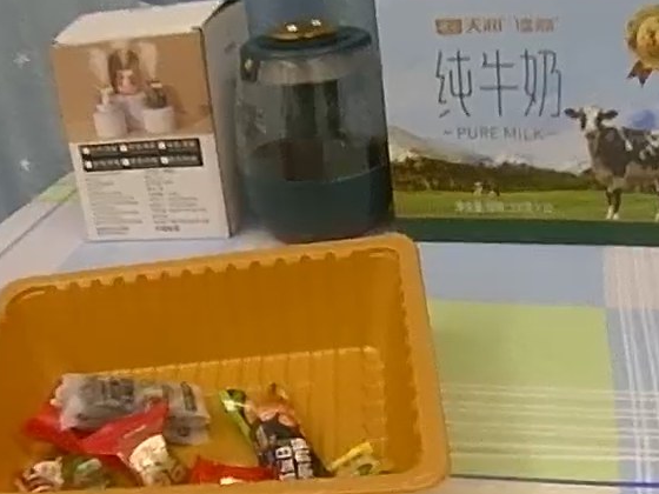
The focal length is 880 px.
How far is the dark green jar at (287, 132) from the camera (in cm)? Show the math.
Physical span ≈ 11.7 cm
Endpoints: (235, 137), (384, 123)
Apparent span = √((384 - 235)² + (137 - 123)²) = 150 px
Distance from the camera = focal length · physical span / apparent span = 880 · 11.7 / 150 = 68.6 cm
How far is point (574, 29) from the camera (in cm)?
57.8
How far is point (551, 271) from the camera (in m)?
0.637
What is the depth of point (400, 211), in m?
0.686
